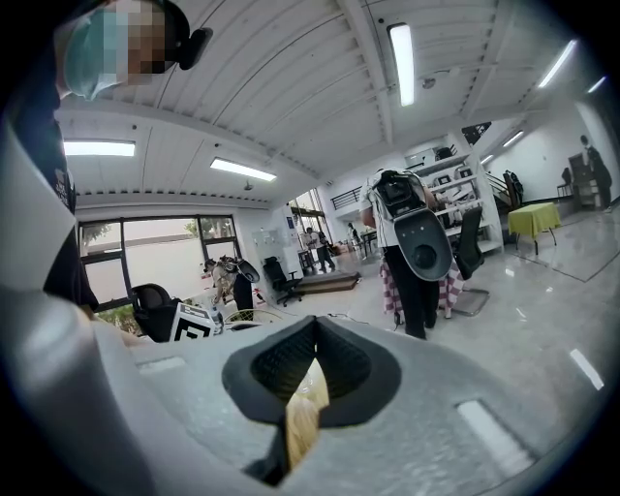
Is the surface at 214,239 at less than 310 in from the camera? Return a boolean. true
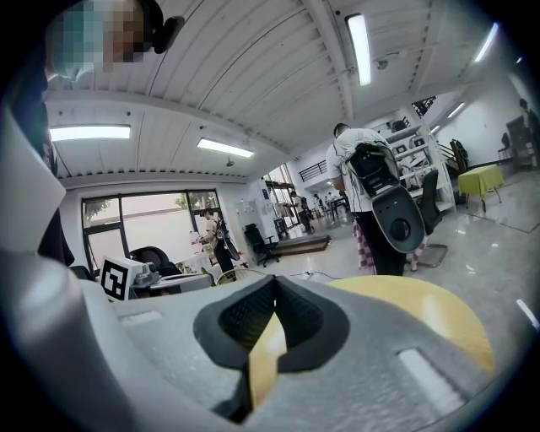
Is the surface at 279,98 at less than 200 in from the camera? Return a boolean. true
